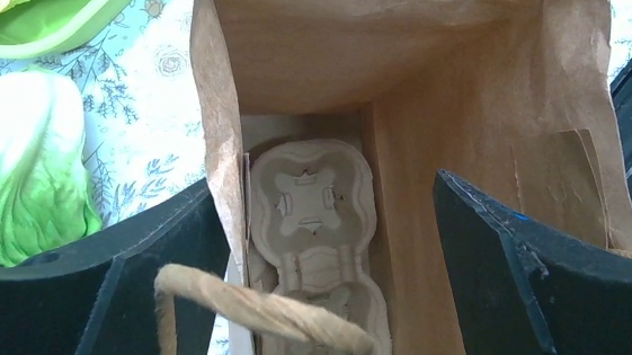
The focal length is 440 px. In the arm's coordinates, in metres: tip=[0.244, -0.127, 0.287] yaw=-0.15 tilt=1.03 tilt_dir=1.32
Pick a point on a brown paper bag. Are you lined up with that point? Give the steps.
Brown paper bag: at (460, 44)
Going straight down, the gripper lands at: (290, 186)
Offset right in the picture ≈ 0.064 m
Offset up in the picture ≈ 0.064 m
Picture right, in the arm's axes = (cos(yaw), sin(yaw)) = (cos(-0.15), sin(-0.15)) = (0.989, -0.149)
Picture up, in the arm's axes = (-sin(yaw), cos(yaw)) = (0.149, 0.989)
Move = offset right · picture right + offset up · picture up = 0.064 · (0.989, -0.149) + 0.064 · (0.149, 0.989) = (0.073, 0.054) m
New position = tip + move = (0.244, -0.127) + (0.073, 0.054) = (0.317, -0.073) m
Distance to move = √(0.073² + 0.054²) = 0.091 m
Lined up (within 0.02 m)? 0.091 ≥ 0.02, so no
